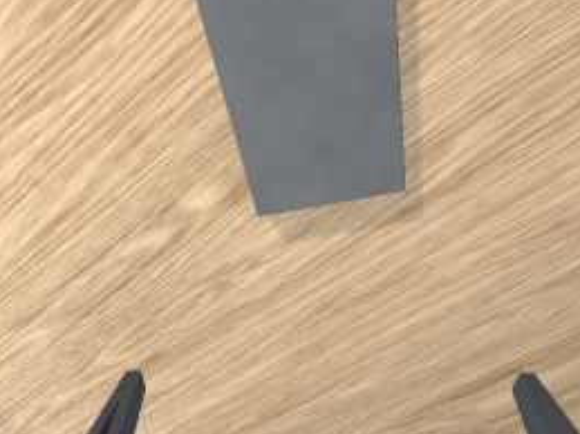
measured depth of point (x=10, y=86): 34 centimeters
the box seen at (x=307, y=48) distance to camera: 31 centimeters
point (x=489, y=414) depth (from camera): 57 centimeters
